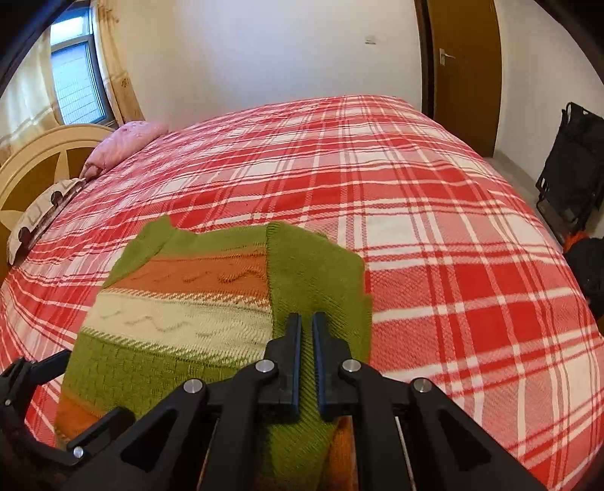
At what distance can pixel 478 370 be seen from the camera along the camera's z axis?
0.098 meters

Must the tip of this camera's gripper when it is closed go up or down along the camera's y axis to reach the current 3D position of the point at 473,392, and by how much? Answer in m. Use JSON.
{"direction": "down", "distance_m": 0.041}

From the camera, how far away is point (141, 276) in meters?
0.153

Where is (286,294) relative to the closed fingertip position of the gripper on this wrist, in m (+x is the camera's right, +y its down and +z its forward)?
(-0.011, -0.017, 0.000)

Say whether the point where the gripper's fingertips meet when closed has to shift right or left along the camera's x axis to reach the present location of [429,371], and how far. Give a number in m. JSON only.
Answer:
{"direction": "right", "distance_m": 0.070}

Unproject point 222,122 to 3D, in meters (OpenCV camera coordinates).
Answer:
(-0.349, -0.579, 0.817)

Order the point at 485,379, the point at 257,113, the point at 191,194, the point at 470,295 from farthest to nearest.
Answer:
the point at 257,113 → the point at 191,194 → the point at 470,295 → the point at 485,379

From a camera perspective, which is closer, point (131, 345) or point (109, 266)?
point (131, 345)

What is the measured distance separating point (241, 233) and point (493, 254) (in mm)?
218

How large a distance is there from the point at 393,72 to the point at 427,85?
29.9cm

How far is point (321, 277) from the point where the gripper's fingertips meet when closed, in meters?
0.027

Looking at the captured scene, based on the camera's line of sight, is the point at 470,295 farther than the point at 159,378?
Yes

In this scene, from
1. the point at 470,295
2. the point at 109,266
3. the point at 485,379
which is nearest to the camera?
the point at 485,379

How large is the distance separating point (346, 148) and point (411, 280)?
274mm

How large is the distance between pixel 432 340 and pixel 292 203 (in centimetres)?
18.9

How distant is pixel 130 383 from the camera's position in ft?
0.299

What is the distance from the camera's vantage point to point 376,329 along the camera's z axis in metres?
0.133

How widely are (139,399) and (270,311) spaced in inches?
3.82

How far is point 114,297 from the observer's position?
13.7 cm

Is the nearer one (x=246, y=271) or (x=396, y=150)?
(x=246, y=271)

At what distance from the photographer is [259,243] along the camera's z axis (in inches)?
6.25

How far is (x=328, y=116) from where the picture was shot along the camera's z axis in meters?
0.544

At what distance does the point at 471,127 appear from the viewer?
147.1cm

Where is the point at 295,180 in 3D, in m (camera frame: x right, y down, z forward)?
(-0.011, -0.099, 0.282)

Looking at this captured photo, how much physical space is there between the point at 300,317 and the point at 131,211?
389mm

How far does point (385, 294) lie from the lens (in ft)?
0.489

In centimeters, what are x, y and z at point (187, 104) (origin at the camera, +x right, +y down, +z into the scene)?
(-108.6, -144.0, 160.2)
